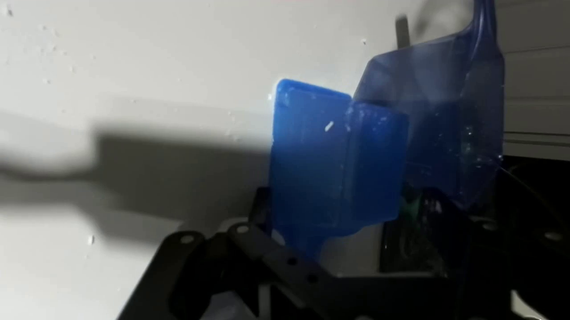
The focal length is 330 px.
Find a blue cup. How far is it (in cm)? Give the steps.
Location: (330, 165)
Edge pixels: (270, 164), (400, 180)
Span in the image = √((400 − 270)² + (180 − 164)²) = 131 px
Physical span ≈ 6.5 cm
Depth = focal length × physical span ÷ span in the image = 330 × 6.5 ÷ 131 = 16.4 cm
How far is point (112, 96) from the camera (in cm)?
11.3
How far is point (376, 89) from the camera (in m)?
0.200
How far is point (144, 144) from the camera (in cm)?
12.2
